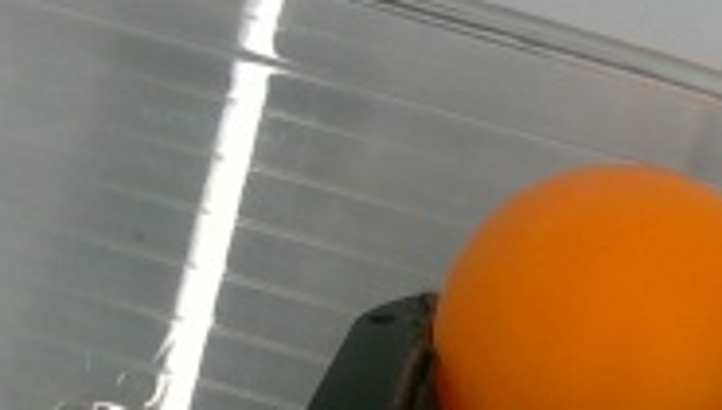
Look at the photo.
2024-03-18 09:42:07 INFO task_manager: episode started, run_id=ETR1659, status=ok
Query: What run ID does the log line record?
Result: The log line records the run ID ETR1659.
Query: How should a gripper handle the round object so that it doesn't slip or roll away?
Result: Close the fingers gently on opposite sides of it, in line with its centre, and lift slowly.
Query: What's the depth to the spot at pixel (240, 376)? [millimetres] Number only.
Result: 170
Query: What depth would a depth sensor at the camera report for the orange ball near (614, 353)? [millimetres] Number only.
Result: 67
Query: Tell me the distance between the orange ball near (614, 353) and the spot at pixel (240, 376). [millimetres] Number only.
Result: 114
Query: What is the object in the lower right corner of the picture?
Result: An orange ball
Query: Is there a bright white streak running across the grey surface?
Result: Yes, a bright white streak runs across the grey surface.
